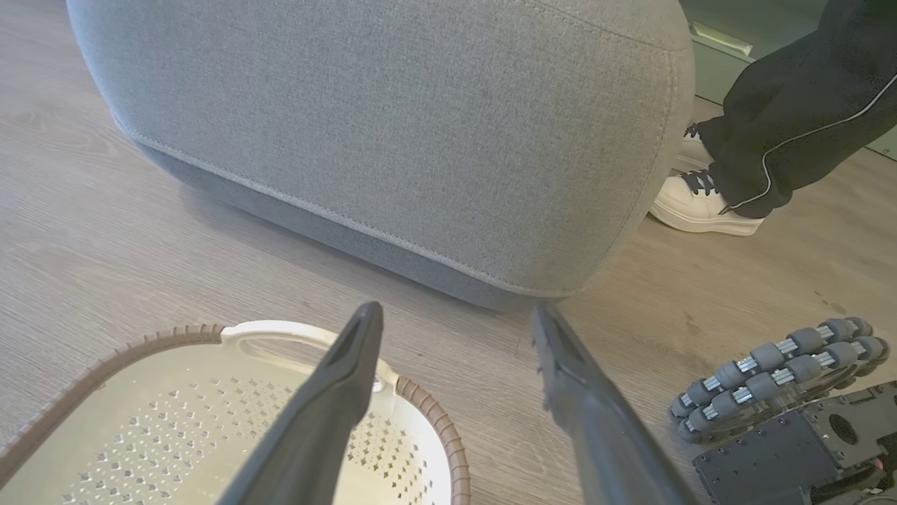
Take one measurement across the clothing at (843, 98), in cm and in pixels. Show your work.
True size ≈ 19.1 cm
Endpoints: (799, 39), (874, 139)
Size in pixels = √((874 - 799)² + (139 - 39)²) = 125 px
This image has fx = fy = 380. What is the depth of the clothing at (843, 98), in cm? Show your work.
Distance from the camera = focal length · true size / size in pixels = 380 · 19.1 / 125 = 58.1 cm
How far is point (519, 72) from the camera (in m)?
0.247
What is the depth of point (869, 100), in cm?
50.4
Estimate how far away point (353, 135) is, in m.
0.306
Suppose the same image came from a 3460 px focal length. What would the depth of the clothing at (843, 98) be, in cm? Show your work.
Distance from the camera = focal length · true size / size in pixels = 3460 · 19.1 / 125 = 528.7 cm
